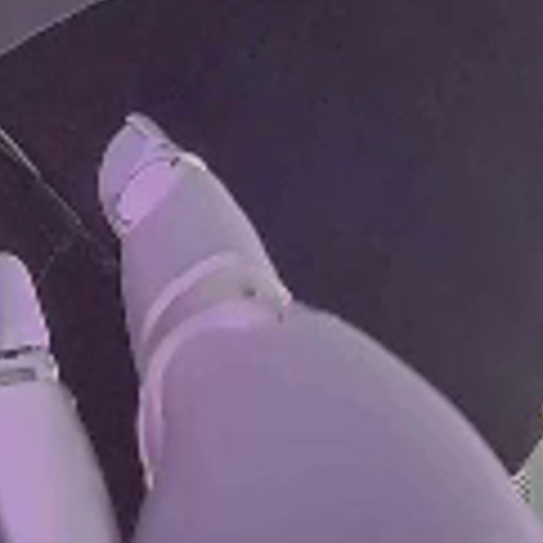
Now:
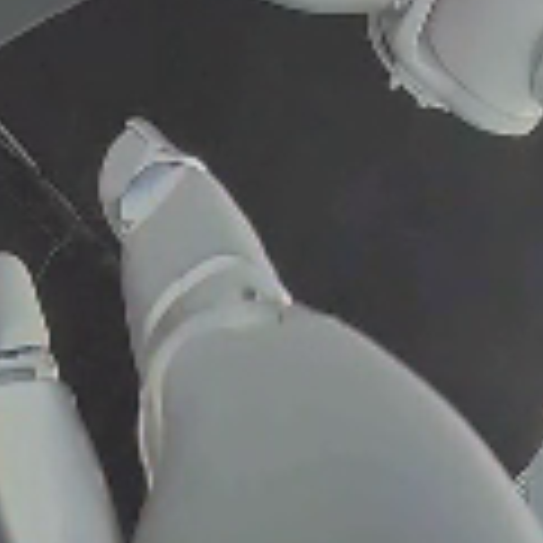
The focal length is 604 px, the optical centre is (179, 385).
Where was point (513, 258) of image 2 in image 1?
[509, 257]
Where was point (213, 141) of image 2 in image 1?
[211, 142]
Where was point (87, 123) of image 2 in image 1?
[87, 127]
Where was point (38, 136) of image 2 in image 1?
[39, 142]
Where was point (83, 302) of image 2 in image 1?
[83, 303]
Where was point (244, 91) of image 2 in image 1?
[242, 96]
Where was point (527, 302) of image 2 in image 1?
[523, 302]
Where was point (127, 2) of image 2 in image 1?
[127, 9]
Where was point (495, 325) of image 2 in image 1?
[492, 324]
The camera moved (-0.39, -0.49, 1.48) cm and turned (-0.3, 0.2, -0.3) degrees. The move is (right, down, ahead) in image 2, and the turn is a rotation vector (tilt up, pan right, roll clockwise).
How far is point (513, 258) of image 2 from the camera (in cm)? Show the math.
In image 1: (509, 257)
Lens distortion: too large to triangulate
Depth by eye ≈ 102.3 cm
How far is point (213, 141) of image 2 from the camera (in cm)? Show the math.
In image 1: (211, 142)
Lens distortion: too large to triangulate
Depth by eye ≈ 103.0 cm
